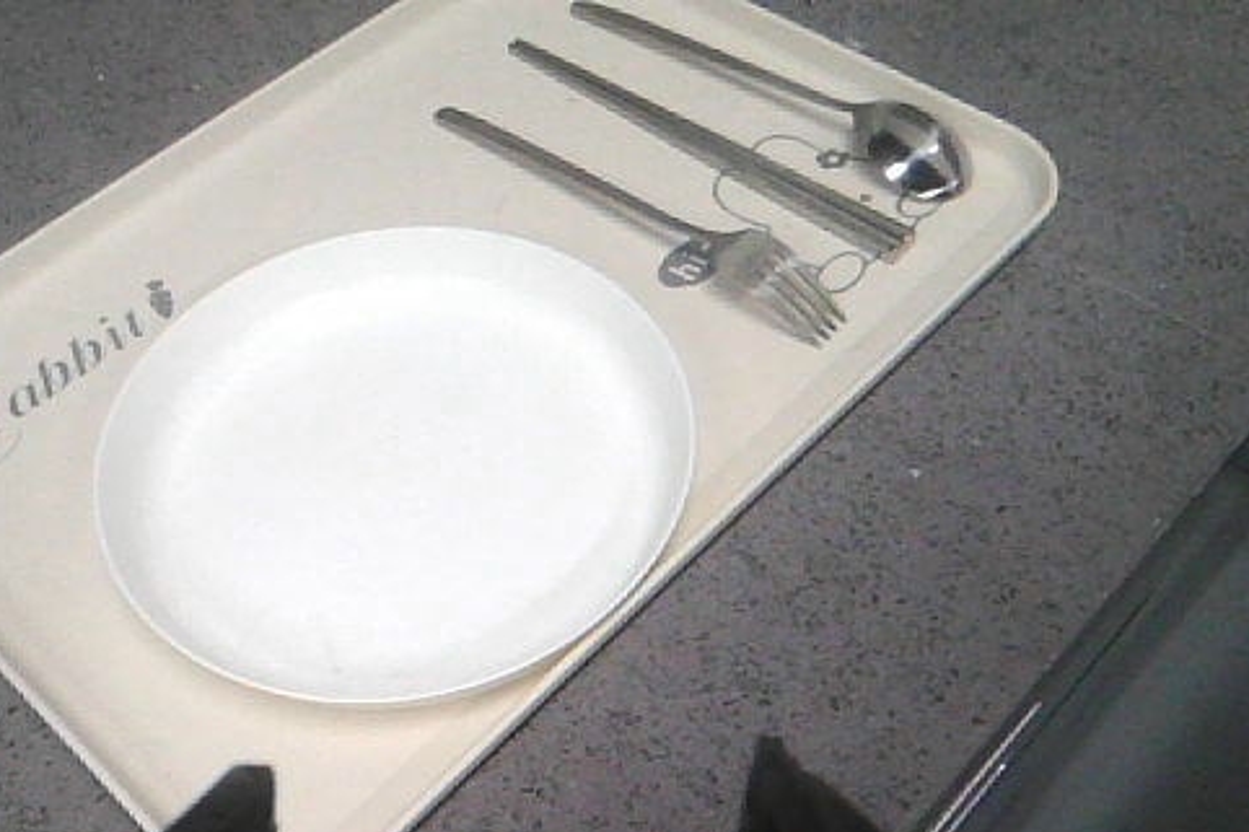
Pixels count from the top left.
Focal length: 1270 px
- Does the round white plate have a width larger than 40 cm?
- no
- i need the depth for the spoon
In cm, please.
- 45.9 cm
